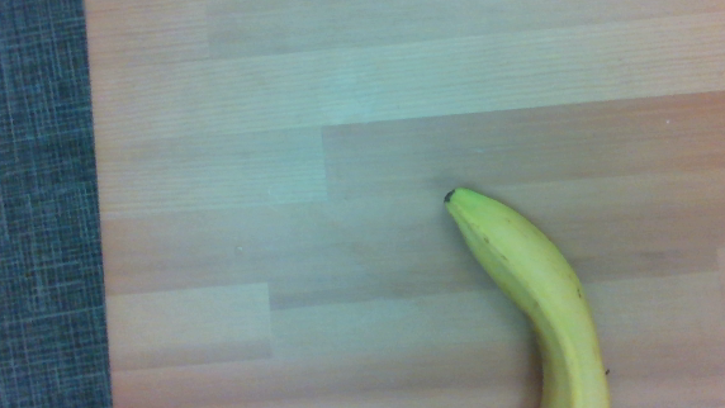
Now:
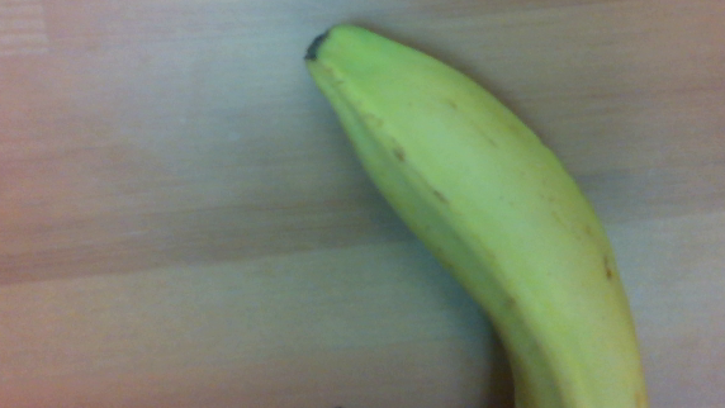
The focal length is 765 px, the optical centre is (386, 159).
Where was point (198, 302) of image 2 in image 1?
[383, 316]
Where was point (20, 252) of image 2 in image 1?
[310, 293]
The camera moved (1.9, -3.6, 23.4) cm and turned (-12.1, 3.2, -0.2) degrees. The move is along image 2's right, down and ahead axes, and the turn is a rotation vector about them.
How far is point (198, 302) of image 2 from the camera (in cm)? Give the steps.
Same point in image 1: (383, 316)
Lens distortion: small
With the camera's turn undone = (383, 316) rotated by (12.1, -3.2, 0.2) degrees = (340, 152)
Disparity in y = 152 - 302 = -150 px
Pixels from centre = 152 - 159 = -7 px
Depth = (focal length * move down - pixels from centre * move ahead) / disparity = (765 * (-3.6) - (-7) * 23.4) / (-150) = (-2754 - (-163.8)) / (-150) = -2590.2 / (-150) = 17.3 cm
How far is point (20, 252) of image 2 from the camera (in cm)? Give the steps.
Same point in image 1: (310, 293)
Lens distortion: small
With the camera's turn undone = (310, 293) rotated by (12.1, -3.2, 0.2) degrees = (268, 130)
Disparity in x = 268 - 20 = 248 px
Pixels from centre = 268 - 386 = -118 px
Depth = (focal length * move right - pixels from centre * move ahead) / disparity = (765 * 1.9 - (-118) * 23.4) / 248 = (1453.5 - (-2761.2)) / 248 = 4214.7 / 248 = 17.0 cm
